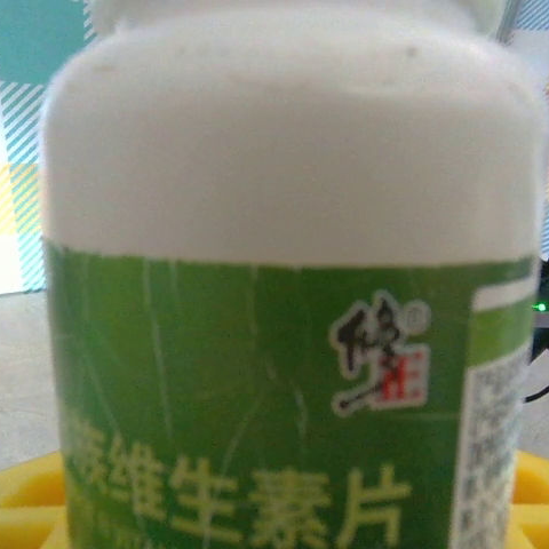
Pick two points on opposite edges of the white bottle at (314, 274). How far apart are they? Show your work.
Actual span ≈ 5.7 cm
Opposite edges: (47, 274), (536, 274)
Apparent span = 536 − 47 = 489 px
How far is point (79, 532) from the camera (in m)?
0.05
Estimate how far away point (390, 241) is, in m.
0.04
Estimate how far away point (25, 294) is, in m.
0.57
